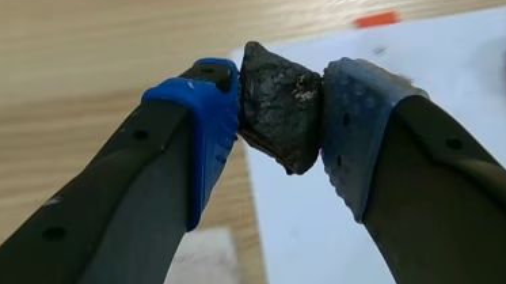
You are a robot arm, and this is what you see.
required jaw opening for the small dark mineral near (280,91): 0.8 inches
